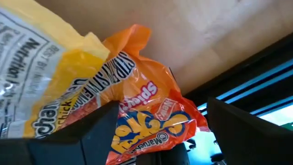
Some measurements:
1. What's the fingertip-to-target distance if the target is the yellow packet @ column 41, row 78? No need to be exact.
3 in
